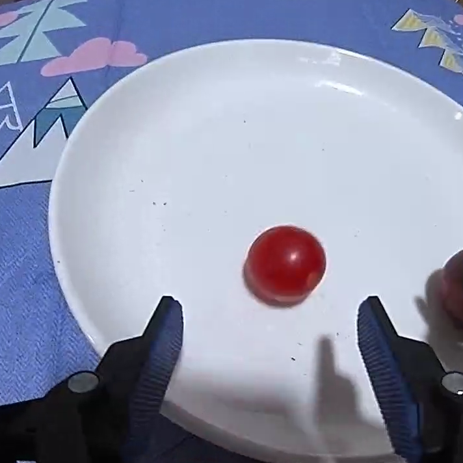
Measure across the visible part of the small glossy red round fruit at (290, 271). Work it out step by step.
Actual size ≈ 3.1 cm
Endpoints: (253, 242), (313, 290)
Size in pixels = sqrt((313 - 253)^2 + (290 - 242)^2) = 77 px
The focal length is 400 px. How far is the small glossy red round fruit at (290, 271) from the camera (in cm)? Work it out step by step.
Distance = focal length * actual size / size in pixels = 400 * 3.1 / 77 = 16.1 cm
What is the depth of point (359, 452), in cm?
10.8
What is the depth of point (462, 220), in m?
0.22
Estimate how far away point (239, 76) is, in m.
0.25
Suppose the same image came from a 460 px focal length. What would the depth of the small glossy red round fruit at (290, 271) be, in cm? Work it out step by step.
Distance = focal length * actual size / size in pixels = 460 * 3.1 / 77 = 18.5 cm
